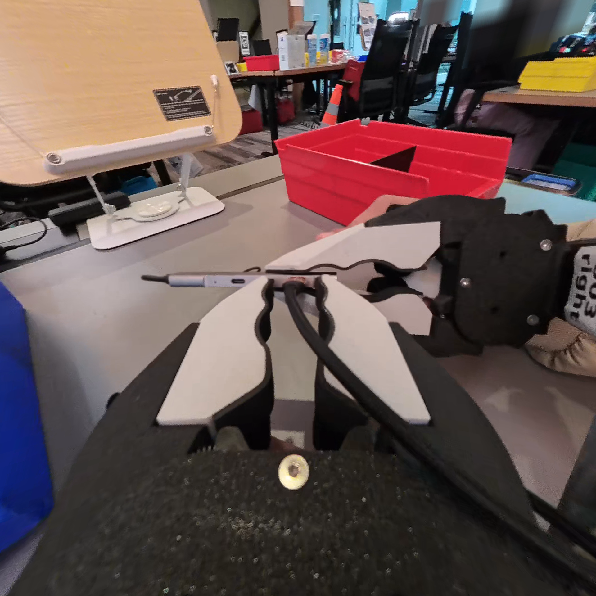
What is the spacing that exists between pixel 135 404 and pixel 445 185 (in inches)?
20.42

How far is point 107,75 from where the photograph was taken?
1.053ft

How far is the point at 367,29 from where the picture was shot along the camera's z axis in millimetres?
3149

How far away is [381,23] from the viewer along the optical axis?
205.6 cm

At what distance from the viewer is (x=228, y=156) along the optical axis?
10.214 ft

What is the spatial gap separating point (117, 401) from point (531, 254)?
19.0cm

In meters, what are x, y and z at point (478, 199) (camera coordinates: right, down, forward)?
(0.095, -0.052, 0.132)

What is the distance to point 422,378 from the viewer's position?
7.2 cm

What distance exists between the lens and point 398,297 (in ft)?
0.473

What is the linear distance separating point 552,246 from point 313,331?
0.139 m

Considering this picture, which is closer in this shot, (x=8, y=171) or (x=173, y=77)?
(x=8, y=171)

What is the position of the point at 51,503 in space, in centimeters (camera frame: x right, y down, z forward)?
(-15.8, 13.2, 16.0)

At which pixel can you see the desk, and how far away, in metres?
(226, 245), 0.384 metres

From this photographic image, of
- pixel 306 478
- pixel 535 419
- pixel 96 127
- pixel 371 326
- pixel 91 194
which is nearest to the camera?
pixel 306 478

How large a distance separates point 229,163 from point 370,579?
3.400 meters

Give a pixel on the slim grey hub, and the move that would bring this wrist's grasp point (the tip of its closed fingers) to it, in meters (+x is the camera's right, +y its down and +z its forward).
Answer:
(222,281), offset (-0.041, 0.001, -0.002)

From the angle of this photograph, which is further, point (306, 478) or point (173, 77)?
point (173, 77)

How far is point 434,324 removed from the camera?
146 mm

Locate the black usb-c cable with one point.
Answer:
(310, 329)

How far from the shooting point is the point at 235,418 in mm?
66
